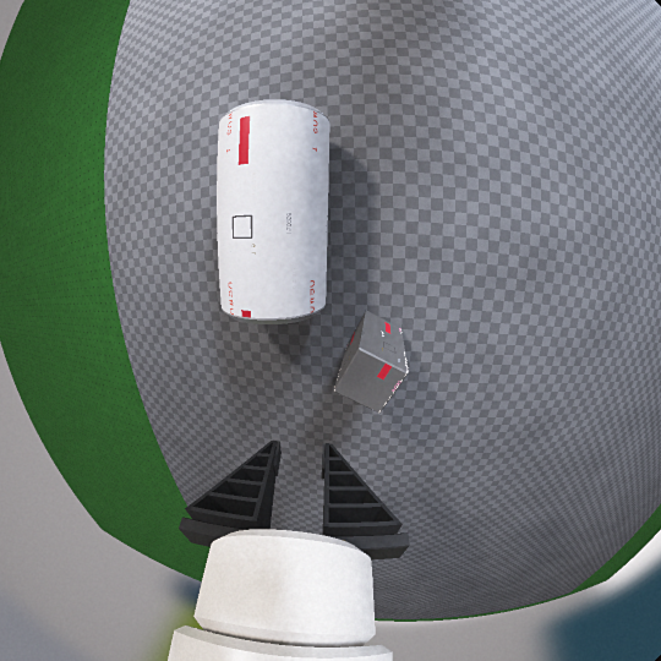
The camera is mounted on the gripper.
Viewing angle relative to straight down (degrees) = 22
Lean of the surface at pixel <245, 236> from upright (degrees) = 86
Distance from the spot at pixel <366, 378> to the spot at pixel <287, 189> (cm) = 10.4
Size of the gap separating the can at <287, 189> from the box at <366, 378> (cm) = 2.6
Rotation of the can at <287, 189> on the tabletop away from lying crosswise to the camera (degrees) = 88
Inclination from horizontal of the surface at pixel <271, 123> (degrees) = 18
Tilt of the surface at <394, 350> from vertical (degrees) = 0
